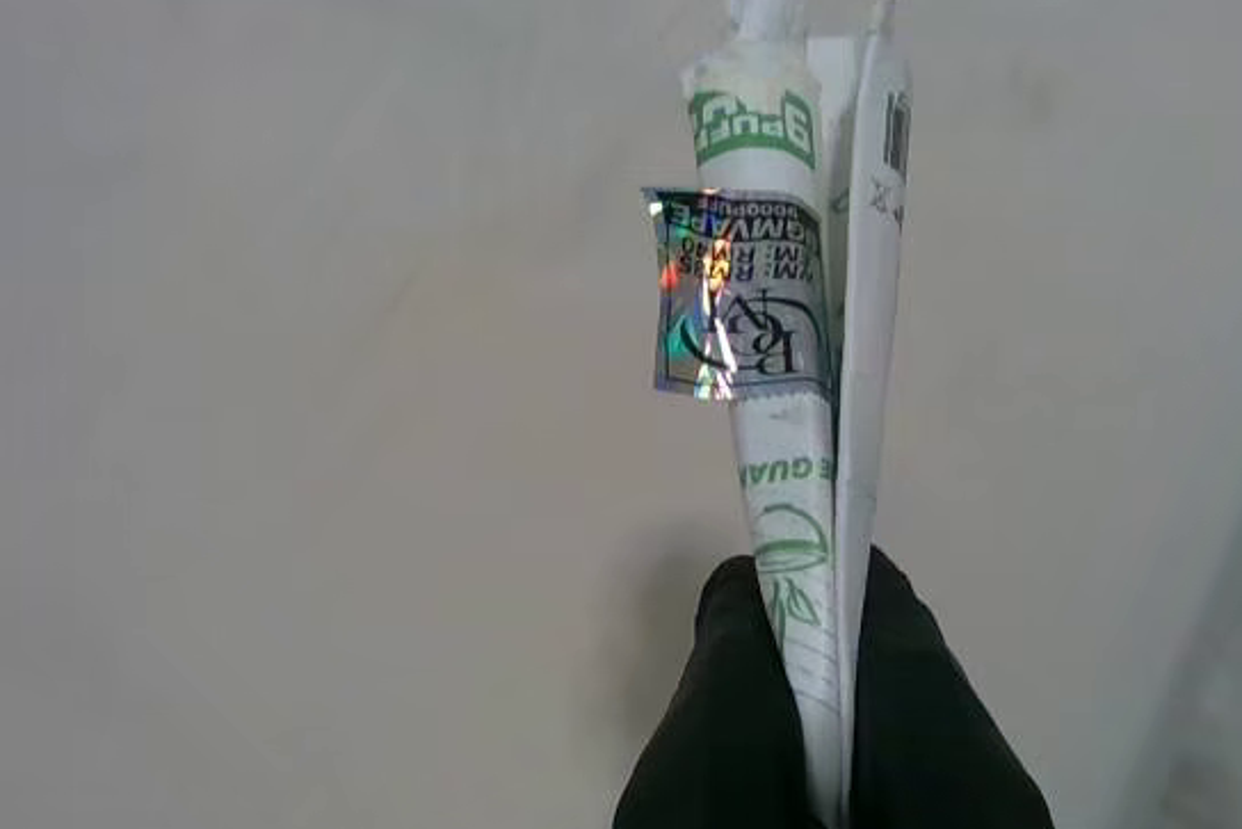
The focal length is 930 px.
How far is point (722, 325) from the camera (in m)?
0.082
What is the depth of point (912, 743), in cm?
6.6
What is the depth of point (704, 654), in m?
0.076
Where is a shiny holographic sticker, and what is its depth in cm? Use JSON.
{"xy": [743, 304], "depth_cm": 8.3}
